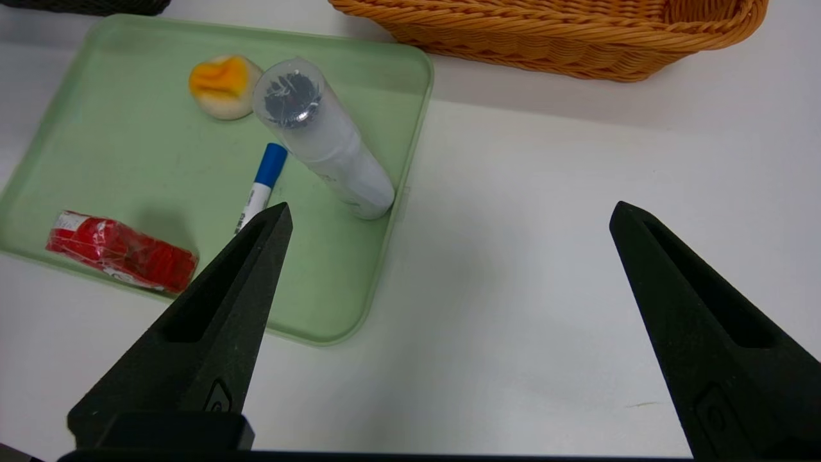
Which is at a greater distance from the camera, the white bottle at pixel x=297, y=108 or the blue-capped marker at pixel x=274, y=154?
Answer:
The blue-capped marker, I'd say.
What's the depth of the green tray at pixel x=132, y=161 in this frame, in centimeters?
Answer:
It's about 39.6cm away.
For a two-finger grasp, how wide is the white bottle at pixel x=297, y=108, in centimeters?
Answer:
I'd put it at 3.5cm.
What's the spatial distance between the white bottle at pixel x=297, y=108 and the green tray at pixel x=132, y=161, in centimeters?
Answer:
approx 29.1cm
